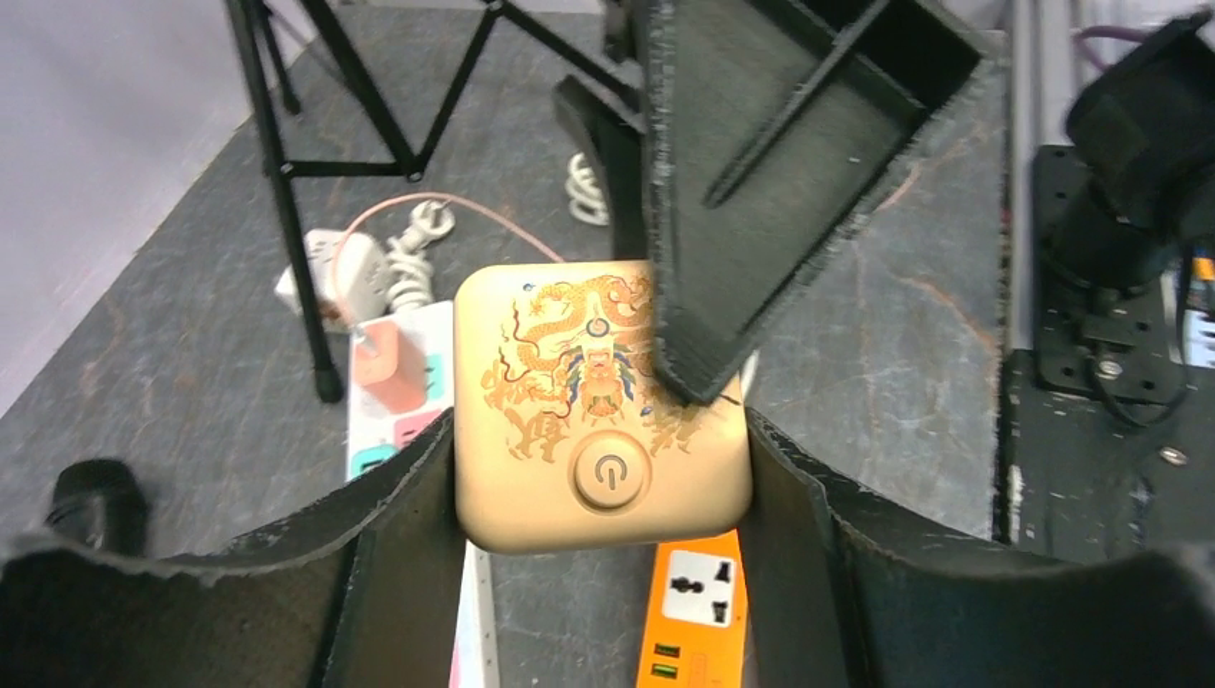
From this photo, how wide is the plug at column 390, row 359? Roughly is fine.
46 millimeters
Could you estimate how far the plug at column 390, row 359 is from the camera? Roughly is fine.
367 millimeters
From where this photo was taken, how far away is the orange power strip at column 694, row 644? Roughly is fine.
303 millimeters
